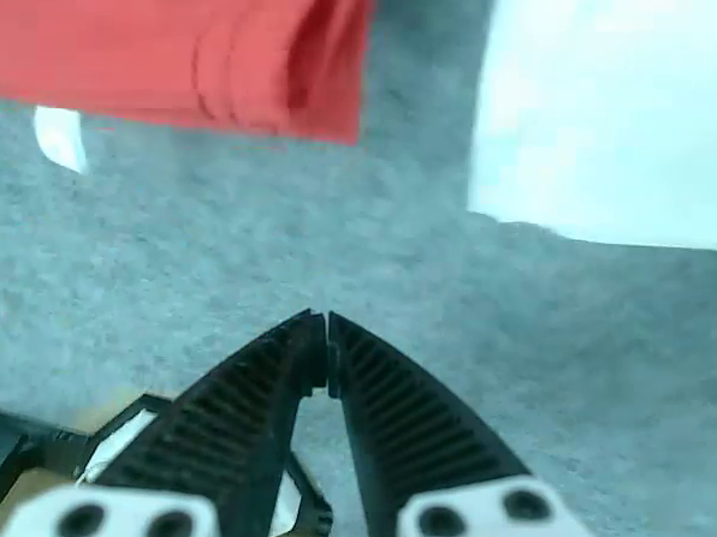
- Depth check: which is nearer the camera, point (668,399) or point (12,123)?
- Point (12,123).
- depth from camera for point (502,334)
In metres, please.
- 0.203 m.
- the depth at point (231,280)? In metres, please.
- 0.205 m.
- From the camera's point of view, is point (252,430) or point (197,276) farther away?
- Point (197,276).
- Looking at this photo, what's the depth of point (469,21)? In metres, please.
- 0.137 m.
